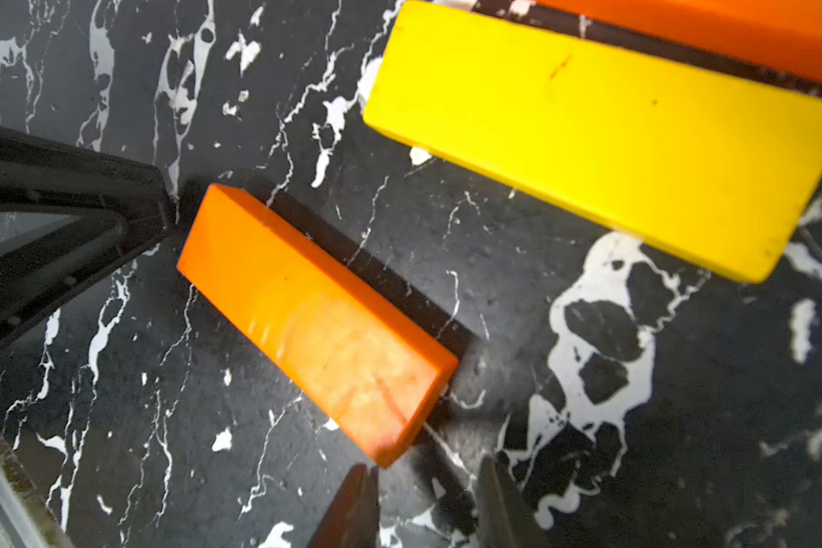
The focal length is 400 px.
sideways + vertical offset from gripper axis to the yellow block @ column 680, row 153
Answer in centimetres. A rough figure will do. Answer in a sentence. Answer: To center the yellow block @ column 680, row 153 on the tool axis, the gripper moves 4 centimetres right and 7 centimetres up.
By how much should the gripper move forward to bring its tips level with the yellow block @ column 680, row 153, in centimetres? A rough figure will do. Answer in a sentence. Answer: Moving straight along its axis, the tool tip reaches the level of the yellow block @ column 680, row 153 after 1 centimetre.
